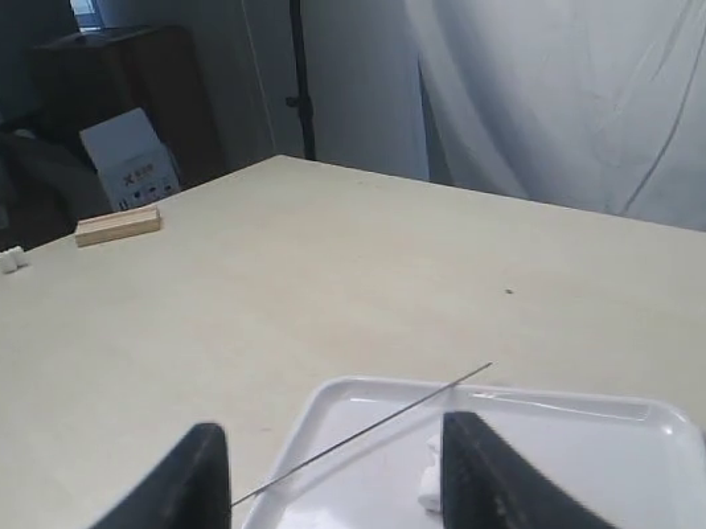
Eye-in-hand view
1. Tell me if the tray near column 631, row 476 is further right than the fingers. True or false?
true
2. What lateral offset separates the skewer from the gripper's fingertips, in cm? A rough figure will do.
4 to the right
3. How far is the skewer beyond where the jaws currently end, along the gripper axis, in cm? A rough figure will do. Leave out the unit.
31
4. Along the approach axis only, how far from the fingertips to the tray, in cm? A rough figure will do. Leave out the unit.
23
